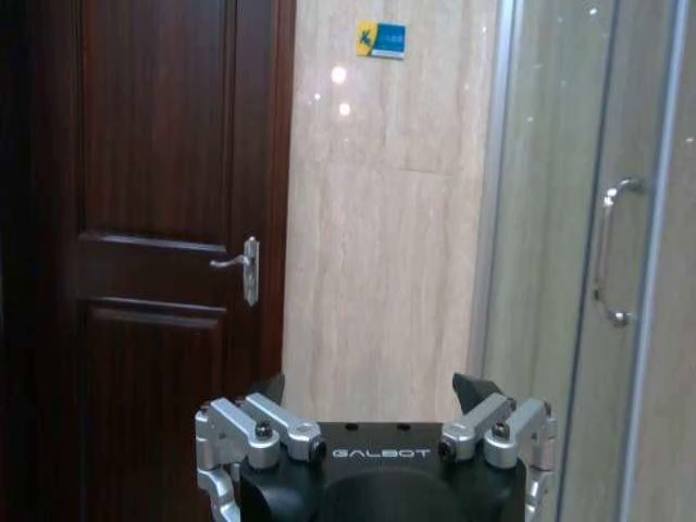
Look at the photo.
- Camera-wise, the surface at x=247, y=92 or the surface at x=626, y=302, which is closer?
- The closer one is the surface at x=626, y=302.
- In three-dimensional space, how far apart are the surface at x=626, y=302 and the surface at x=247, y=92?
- ~0.951 m
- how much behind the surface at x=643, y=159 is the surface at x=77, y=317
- Estimated 0.550 m.
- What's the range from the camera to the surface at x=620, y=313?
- Around 0.519 m.
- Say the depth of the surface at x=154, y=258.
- It's about 1.048 m away.
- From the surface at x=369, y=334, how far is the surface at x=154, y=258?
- Somewhere around 0.656 m.
